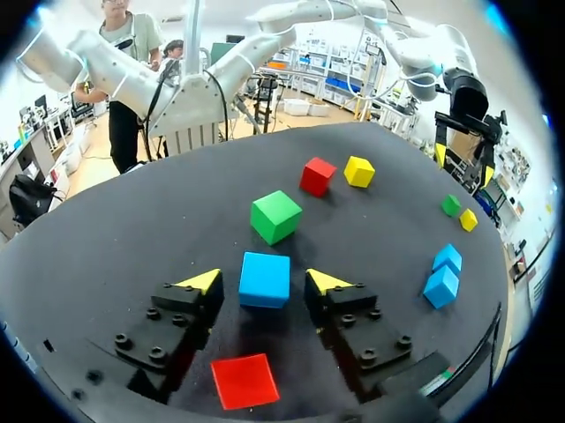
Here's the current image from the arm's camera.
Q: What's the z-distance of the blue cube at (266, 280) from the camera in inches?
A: About 4.1 inches.
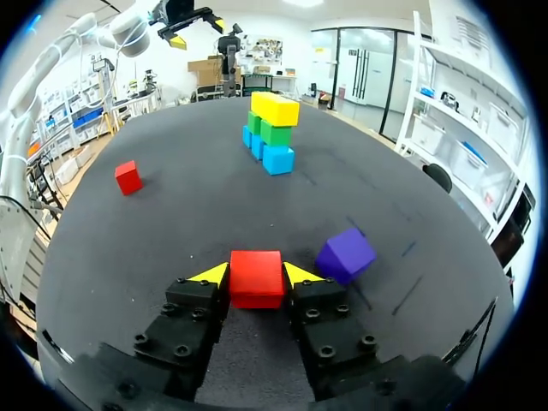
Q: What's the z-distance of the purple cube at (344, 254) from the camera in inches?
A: About 4.2 inches.
